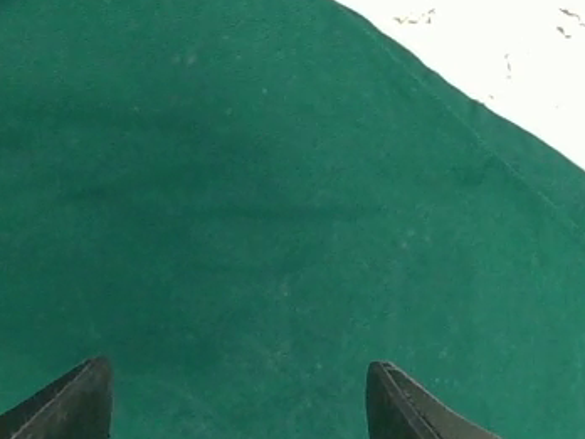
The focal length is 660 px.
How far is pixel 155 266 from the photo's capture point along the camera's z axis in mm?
209

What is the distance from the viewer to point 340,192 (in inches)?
8.59

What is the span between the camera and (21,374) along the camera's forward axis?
202 millimetres

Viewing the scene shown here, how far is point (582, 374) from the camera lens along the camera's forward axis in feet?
0.773

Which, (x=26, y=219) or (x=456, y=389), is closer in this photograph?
(x=26, y=219)

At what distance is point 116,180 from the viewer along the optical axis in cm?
20.5

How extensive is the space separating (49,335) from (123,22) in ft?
0.323

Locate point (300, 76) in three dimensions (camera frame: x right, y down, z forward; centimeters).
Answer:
(0.2, -4.4, 21.0)

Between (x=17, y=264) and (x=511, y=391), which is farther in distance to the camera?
(x=511, y=391)

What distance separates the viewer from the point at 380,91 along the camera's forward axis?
21.4cm

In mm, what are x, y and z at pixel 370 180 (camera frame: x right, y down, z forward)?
(25, -12, 219)

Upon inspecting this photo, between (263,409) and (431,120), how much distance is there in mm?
110

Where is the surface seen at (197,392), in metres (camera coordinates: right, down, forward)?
(-0.032, 0.057, 0.213)

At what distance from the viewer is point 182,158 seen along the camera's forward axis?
0.208m

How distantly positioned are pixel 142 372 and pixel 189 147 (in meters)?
0.074

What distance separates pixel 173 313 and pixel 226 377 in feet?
0.091

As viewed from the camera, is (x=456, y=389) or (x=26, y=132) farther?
(x=456, y=389)

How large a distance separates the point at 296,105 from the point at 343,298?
6.5 centimetres

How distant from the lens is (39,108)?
19.8cm

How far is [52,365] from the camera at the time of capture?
8.02 inches

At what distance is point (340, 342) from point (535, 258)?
7.4 centimetres
